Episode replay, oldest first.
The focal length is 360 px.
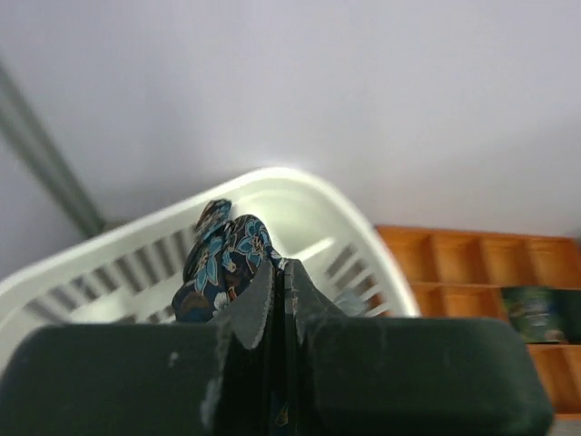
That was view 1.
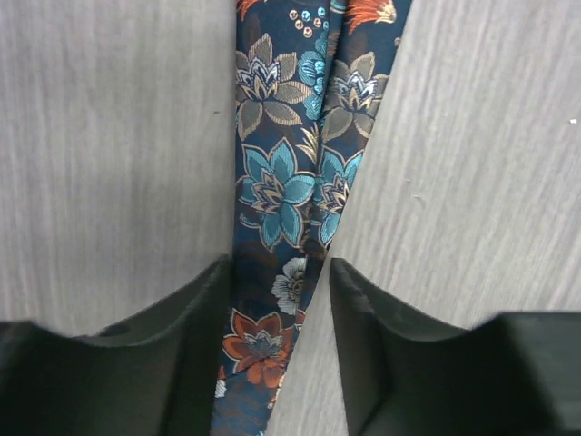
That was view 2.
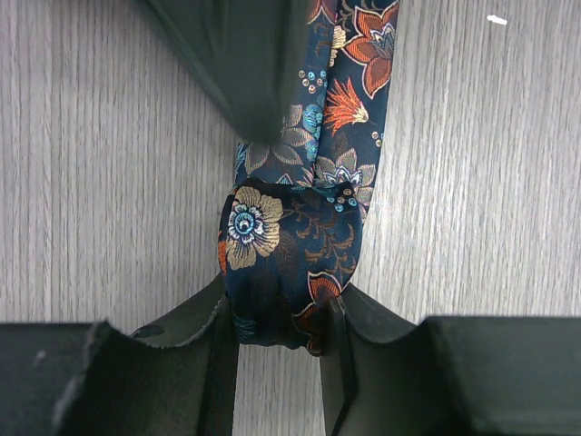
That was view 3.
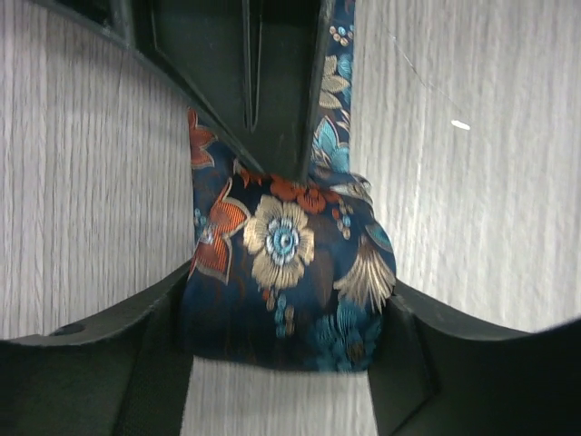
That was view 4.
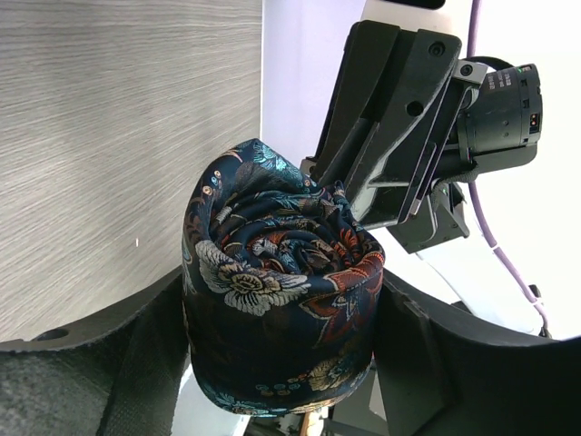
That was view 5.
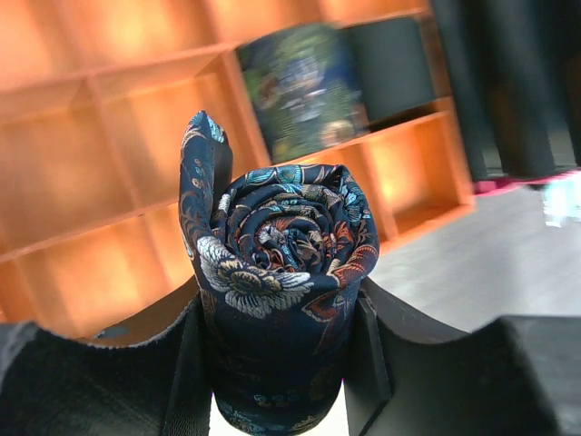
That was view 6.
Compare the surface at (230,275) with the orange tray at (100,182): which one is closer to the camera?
surface at (230,275)
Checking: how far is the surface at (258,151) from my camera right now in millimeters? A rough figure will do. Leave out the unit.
245
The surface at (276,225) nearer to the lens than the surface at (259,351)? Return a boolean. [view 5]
False
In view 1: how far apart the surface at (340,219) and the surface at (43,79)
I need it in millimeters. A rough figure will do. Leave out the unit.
315
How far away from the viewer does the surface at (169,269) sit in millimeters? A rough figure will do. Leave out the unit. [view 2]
151
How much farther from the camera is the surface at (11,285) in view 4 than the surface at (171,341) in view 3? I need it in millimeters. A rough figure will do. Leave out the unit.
89
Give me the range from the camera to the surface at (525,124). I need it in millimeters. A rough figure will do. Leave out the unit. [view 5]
237
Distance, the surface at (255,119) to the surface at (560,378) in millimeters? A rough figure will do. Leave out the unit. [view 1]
528
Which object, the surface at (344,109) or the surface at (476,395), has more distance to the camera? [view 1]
surface at (344,109)
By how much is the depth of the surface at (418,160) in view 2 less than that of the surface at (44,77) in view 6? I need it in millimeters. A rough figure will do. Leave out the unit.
83
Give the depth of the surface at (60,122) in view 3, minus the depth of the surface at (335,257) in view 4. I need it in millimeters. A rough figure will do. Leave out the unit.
50
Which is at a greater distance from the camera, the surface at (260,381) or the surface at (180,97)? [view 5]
surface at (180,97)
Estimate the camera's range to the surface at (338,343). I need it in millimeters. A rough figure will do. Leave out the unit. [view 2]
126
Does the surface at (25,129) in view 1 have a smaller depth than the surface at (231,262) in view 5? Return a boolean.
False
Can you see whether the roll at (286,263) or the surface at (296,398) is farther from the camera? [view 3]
surface at (296,398)
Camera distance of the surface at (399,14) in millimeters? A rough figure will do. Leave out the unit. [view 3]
149
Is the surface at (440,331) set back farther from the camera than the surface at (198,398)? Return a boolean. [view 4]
False
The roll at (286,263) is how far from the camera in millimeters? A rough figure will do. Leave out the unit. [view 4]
98
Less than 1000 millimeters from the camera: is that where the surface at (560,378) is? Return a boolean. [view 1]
True
